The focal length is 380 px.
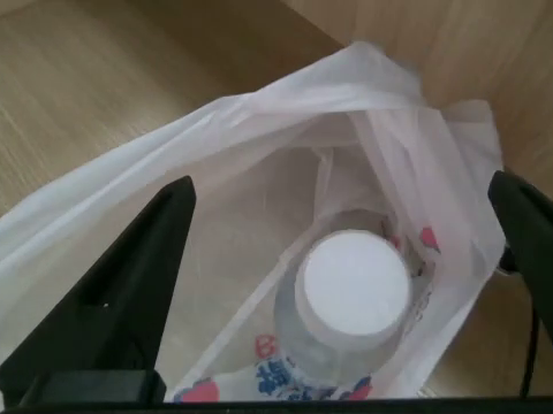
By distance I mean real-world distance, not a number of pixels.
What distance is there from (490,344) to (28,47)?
481mm

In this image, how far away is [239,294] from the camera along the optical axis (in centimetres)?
27.8

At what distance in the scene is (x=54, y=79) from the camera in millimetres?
361

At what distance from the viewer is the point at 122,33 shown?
39.1cm

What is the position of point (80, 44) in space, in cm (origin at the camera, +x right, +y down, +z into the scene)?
(-19.1, -16.0, 38.4)

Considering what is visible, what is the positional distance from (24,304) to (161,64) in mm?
234

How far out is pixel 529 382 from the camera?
0.241 metres

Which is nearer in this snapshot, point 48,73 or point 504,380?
point 504,380

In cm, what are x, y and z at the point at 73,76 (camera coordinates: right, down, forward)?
(-18.6, -12.1, 36.3)

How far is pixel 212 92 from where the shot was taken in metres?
0.354

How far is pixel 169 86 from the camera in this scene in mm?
357

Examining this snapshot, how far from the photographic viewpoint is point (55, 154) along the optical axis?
0.322 metres

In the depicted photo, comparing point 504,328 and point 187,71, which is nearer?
point 504,328

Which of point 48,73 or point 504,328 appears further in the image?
point 48,73

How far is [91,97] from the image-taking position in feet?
1.151

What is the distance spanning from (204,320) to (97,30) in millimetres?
314

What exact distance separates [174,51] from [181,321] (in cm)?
26.1

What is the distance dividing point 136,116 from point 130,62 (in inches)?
2.73

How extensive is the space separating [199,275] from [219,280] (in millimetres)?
15

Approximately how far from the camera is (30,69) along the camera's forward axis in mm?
368

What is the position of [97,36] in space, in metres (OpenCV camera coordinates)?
(-0.177, -0.171, 0.389)
